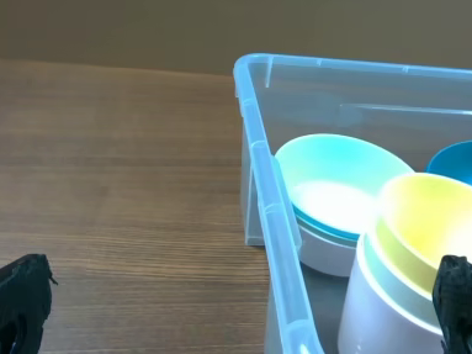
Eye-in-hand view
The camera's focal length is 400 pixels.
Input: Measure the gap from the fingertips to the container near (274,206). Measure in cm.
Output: 8.9 cm.
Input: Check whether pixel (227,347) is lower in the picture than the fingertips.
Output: Yes.
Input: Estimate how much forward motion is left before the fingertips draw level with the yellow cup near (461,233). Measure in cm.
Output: 9.0 cm.
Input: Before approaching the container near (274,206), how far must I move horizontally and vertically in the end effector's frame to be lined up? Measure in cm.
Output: 1.4 cm to the right, then 3.8 cm down.
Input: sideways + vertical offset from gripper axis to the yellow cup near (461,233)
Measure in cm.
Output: 11.2 cm to the right, then 6.4 cm down.
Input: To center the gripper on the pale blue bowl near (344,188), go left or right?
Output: Right.
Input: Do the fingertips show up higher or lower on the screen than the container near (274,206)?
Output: Lower.
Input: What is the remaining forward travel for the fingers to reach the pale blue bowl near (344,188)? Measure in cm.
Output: 23.4 cm.
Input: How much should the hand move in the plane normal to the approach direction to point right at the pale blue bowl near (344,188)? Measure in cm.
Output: 9.0 cm to the right, then 13.3 cm down.
